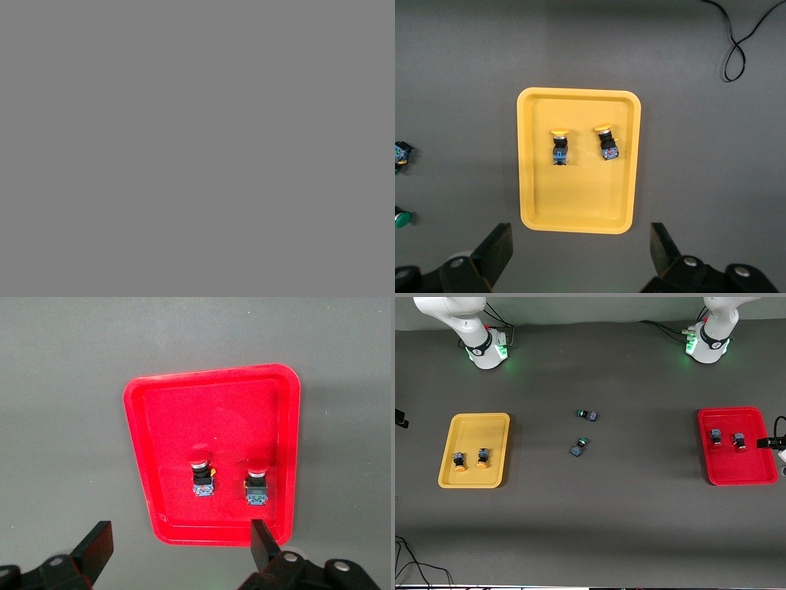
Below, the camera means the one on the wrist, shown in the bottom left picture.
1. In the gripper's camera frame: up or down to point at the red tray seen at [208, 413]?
up
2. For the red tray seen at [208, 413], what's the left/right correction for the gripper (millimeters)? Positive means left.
-27
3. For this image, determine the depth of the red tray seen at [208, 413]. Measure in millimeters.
391
